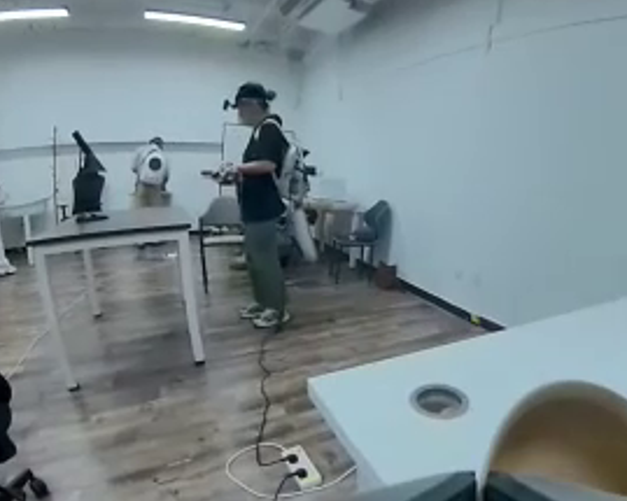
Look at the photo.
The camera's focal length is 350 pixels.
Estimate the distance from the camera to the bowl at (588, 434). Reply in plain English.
The bowl at (588, 434) is at a depth of 0.10 meters.

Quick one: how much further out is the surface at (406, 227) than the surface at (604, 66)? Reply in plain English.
The additional distance from the camera to the surface at (406, 227), beyond the surface at (604, 66), is 1.75 meters.

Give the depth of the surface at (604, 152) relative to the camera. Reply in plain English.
The range from the camera to the surface at (604, 152) is 1.36 meters.

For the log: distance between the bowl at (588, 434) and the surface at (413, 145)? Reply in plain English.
Measured point to point, the bowl at (588, 434) and the surface at (413, 145) are 3.09 meters apart.

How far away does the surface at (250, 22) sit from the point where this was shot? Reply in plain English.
In camera coordinates, the surface at (250, 22) has a depth of 4.64 meters.

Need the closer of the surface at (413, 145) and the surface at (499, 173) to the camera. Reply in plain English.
Between the surface at (499, 173) and the surface at (413, 145), the nearer to the camera turns out to be the surface at (499, 173).

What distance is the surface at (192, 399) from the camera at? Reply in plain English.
Along the camera's viewing axis, the surface at (192, 399) is 1.65 meters out.

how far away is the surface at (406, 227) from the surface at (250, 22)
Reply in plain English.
Taking depth into account, the surface at (250, 22) and the surface at (406, 227) are 3.64 meters apart.

